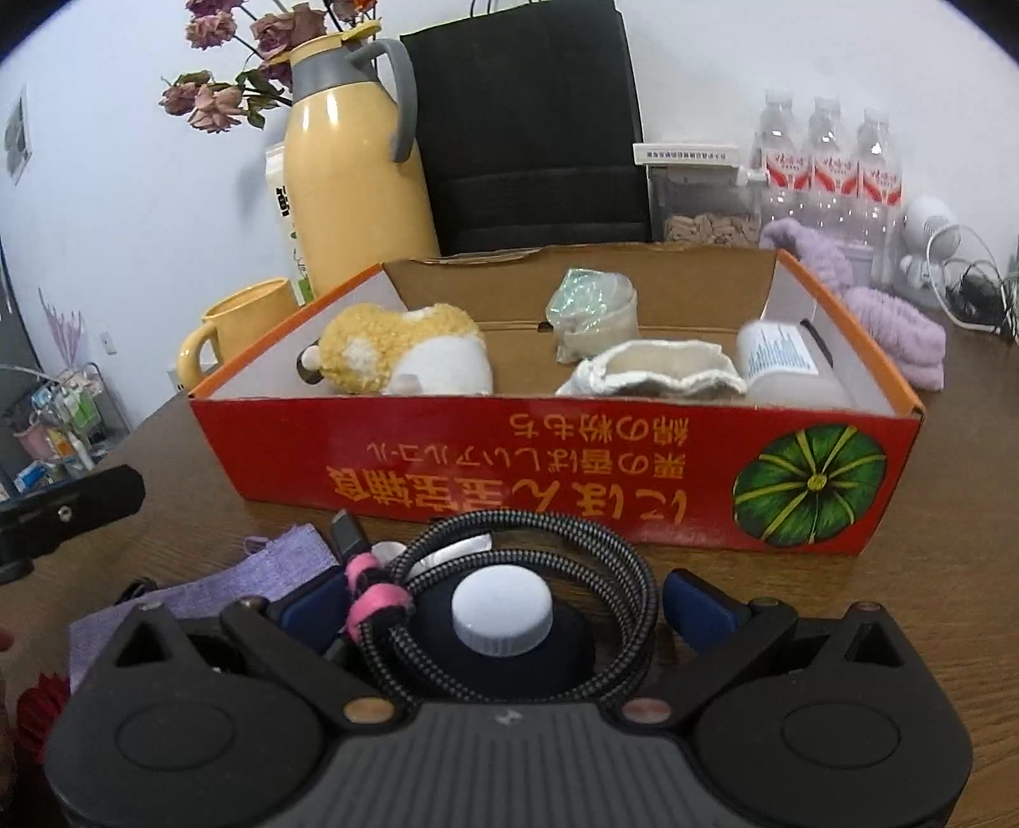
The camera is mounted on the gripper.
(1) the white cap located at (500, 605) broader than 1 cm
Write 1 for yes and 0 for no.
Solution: 1
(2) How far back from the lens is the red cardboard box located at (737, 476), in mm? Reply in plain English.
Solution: The red cardboard box located at (737, 476) appears at a camera distance of 148 mm.
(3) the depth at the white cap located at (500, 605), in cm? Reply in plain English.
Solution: The distance from the camera to the white cap located at (500, 605) is 13 cm.
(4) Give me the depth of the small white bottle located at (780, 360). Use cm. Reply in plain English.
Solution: The z-distance from the camera to the small white bottle located at (780, 360) is 16 cm.
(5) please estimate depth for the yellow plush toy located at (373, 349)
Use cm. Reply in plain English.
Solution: Relative to the camera, the yellow plush toy located at (373, 349) sits at a depth of 26 cm.
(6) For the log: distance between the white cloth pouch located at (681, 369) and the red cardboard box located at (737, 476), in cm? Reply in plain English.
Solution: The red cardboard box located at (737, 476) lies at a distance from the white cloth pouch located at (681, 369) of about 4 cm.
